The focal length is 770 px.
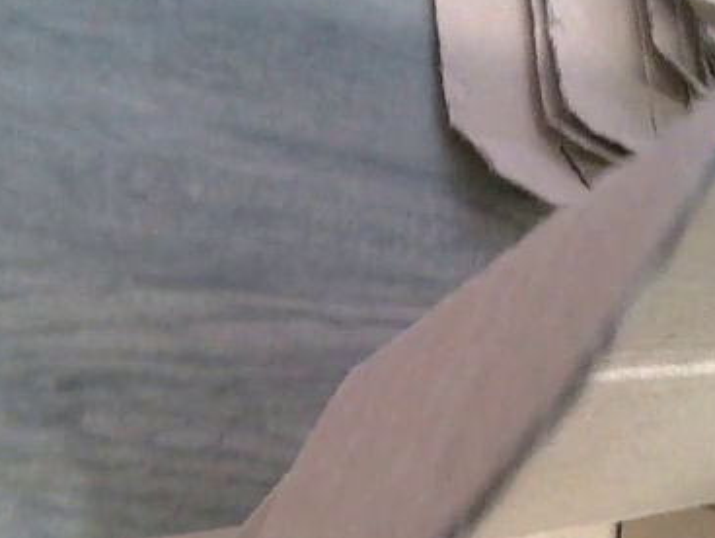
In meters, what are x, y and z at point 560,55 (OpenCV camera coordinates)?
(0.092, -0.096, 0.364)

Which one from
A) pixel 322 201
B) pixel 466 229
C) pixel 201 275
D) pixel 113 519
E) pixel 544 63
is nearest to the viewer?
pixel 113 519

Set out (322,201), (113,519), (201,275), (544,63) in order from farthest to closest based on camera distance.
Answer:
(544,63)
(322,201)
(201,275)
(113,519)

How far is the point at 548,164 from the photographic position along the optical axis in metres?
0.34

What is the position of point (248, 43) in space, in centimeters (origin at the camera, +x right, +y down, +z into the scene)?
(-4.5, -9.1, 31.9)

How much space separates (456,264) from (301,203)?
2.72 inches

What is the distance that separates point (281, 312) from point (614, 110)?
0.625 feet

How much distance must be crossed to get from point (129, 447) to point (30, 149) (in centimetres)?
11.2

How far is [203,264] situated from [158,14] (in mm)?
107

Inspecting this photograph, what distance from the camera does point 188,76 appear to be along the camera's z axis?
0.30m

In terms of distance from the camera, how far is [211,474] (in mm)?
249

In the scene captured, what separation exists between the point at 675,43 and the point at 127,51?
256 mm

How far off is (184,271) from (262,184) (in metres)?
0.05

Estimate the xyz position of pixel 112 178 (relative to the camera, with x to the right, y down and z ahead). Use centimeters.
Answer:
(-8.9, -3.3, 27.5)

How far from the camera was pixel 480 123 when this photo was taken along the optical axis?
34.1cm

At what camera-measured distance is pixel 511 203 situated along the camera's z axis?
340mm

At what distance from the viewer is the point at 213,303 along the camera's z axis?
0.892 feet

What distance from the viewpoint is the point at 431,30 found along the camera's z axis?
35.9cm

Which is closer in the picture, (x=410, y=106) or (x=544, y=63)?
(x=410, y=106)

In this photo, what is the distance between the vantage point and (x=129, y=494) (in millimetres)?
237

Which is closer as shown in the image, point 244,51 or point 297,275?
point 297,275

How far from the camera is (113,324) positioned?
25.5cm

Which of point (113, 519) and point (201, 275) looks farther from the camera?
point (201, 275)
